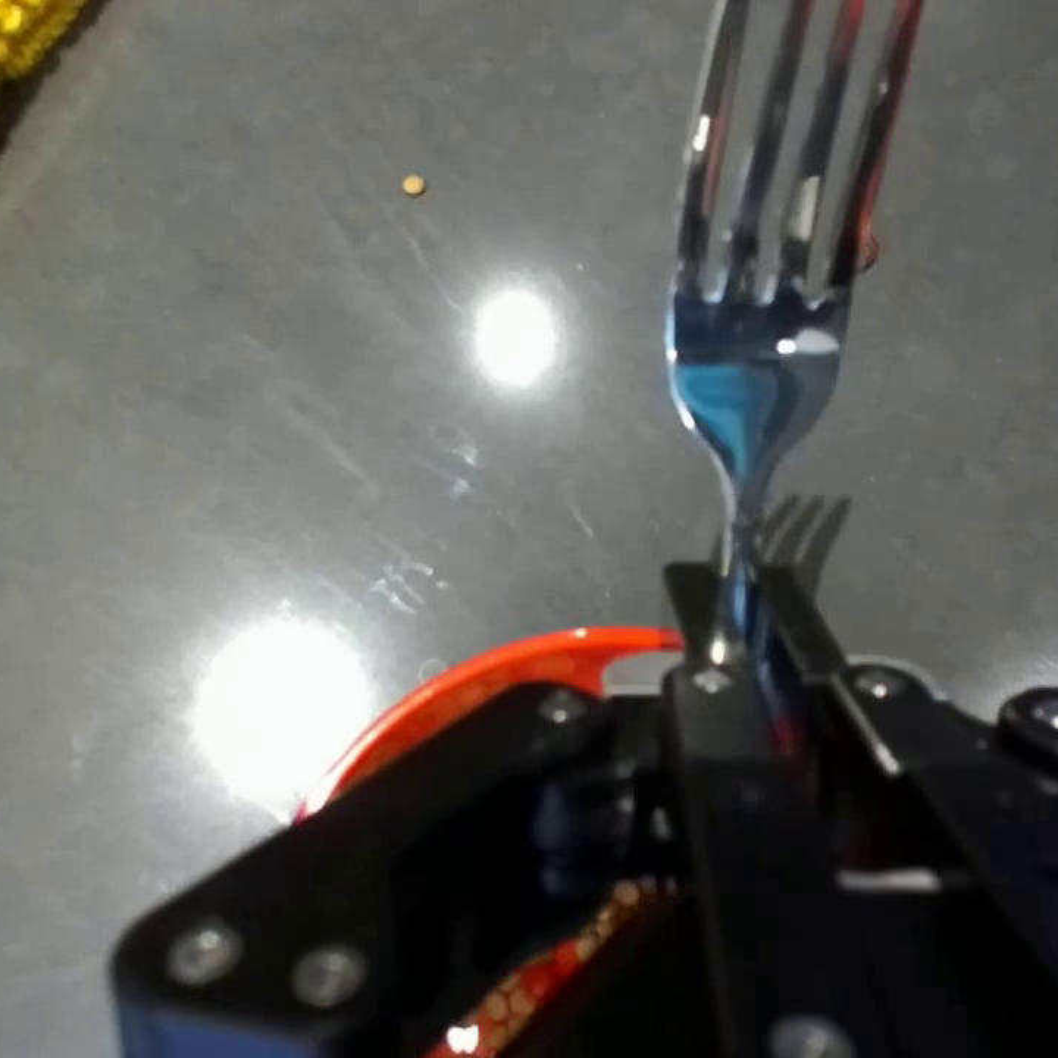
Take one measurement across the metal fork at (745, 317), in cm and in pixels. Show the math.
Actual span ≈ 2.5 cm
Edges: (670, 304), (843, 335)
Span in the image = √((843 − 670)² + (335 − 304)²) = 176 px
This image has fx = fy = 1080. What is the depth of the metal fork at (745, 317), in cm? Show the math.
Depth = focal length × actual span ÷ span in the image = 1080 × 2.5 ÷ 176 = 15.3 cm
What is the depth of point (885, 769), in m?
0.109
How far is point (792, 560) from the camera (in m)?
0.266
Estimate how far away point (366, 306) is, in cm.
27.9
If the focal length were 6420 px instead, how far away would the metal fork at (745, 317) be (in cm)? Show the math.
Depth = focal length × actual span ÷ span in the image = 6420 × 2.5 ÷ 176 = 91.2 cm
